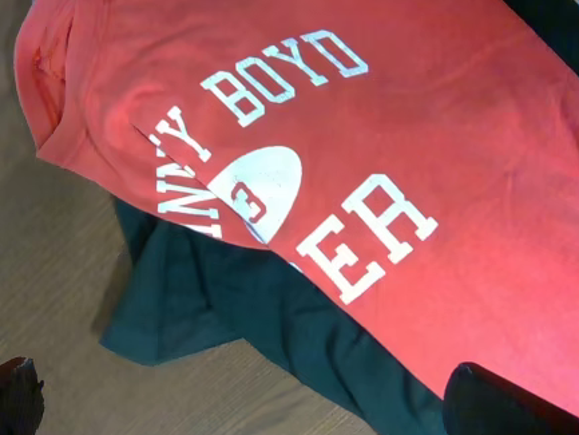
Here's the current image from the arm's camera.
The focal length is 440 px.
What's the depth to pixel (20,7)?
31.6 cm.
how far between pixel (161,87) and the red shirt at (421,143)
17.3 cm.
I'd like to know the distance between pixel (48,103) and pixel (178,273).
16.0 cm.
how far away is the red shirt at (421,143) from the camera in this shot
28.1 cm.
